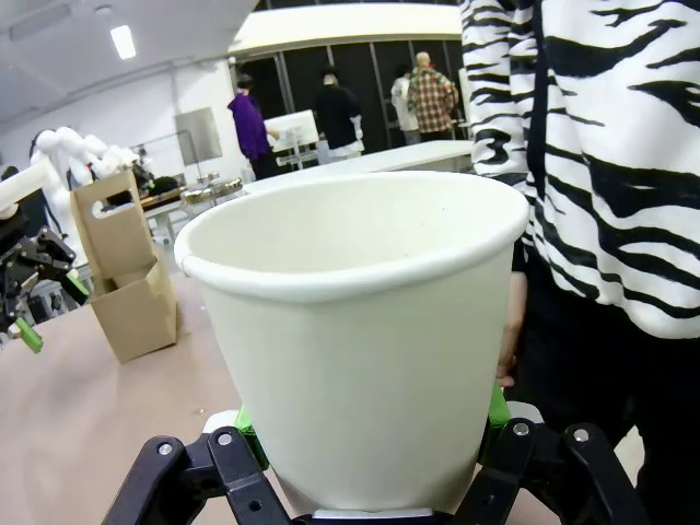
the spot at column 186, row 101 depth - 217 in
spatial distance the spot at column 178, row 346 to the spot at column 27, row 376 - 11 in
distance the spot at column 186, row 101 to the spot at column 12, row 359 - 239 in
